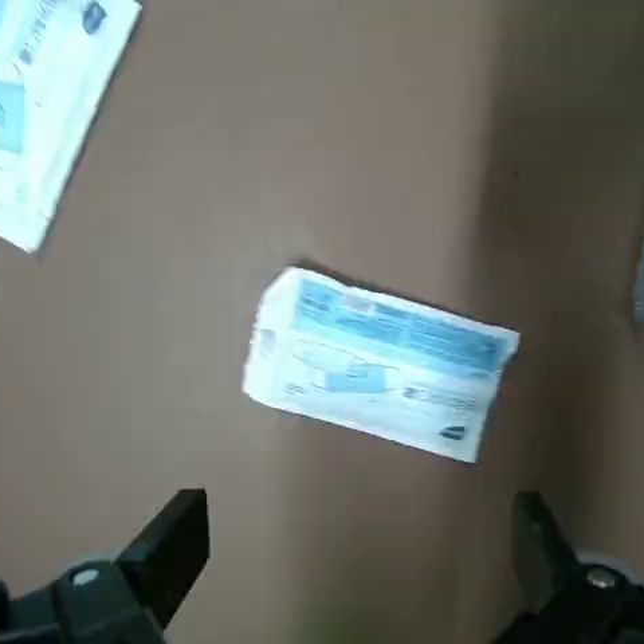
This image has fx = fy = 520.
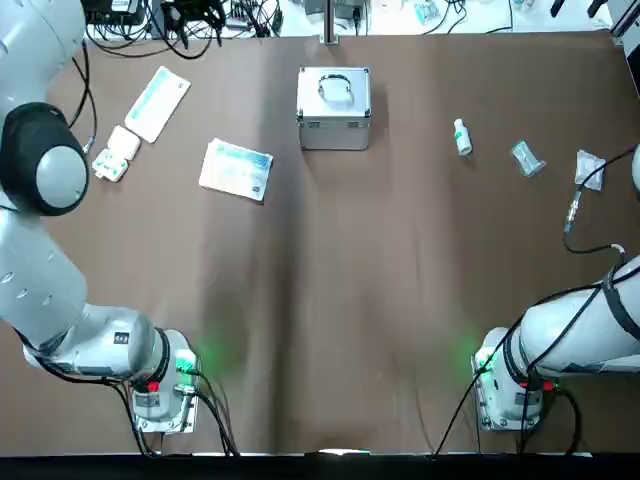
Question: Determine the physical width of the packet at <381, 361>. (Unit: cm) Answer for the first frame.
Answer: The breadth of the packet at <381, 361> is about 14.2 cm.

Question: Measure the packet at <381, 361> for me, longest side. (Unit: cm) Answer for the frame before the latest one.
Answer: In real life, the packet at <381, 361> is about 24.7 cm long.

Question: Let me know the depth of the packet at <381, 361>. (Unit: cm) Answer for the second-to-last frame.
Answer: The camera sees the packet at <381, 361> at a depth of 50.0 cm.

